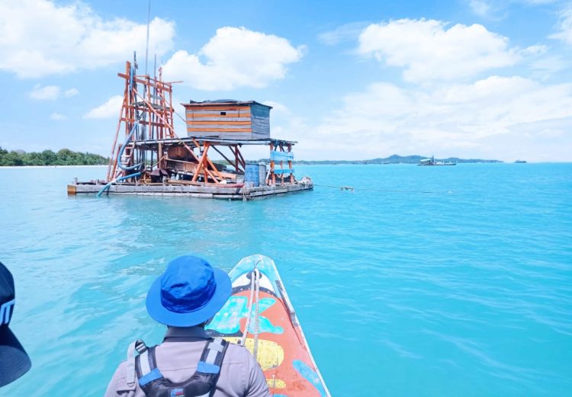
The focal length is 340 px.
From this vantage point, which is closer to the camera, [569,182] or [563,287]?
[563,287]

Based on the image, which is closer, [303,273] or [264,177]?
[303,273]

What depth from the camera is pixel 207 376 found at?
78.7 inches

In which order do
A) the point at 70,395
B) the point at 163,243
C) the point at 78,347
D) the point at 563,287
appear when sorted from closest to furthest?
1. the point at 70,395
2. the point at 78,347
3. the point at 563,287
4. the point at 163,243

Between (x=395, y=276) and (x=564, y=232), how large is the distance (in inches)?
457

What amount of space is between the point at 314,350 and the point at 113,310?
4.41 meters

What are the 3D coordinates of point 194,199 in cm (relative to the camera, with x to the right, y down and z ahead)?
(-665, 6, 2495)

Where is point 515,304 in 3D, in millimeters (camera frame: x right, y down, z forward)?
(5305, 2446, 7953)

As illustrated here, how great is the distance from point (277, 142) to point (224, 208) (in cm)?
910

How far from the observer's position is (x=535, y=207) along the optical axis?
79.7 ft

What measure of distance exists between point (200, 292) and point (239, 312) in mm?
2826

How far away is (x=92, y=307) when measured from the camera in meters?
7.55

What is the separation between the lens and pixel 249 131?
27203mm

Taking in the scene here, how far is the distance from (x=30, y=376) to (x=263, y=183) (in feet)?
72.6

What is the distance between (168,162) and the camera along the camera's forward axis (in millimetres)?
29688

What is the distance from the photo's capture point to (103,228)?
15.7 metres

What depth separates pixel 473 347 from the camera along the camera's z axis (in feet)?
20.6

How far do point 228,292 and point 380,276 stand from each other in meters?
8.04

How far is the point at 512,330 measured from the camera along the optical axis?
682 centimetres

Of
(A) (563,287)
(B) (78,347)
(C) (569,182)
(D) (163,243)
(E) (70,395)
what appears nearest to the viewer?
(E) (70,395)

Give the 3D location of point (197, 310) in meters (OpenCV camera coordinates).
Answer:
(-0.55, 0.69, 2.13)

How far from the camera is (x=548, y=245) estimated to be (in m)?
13.4

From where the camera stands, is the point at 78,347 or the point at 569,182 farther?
the point at 569,182
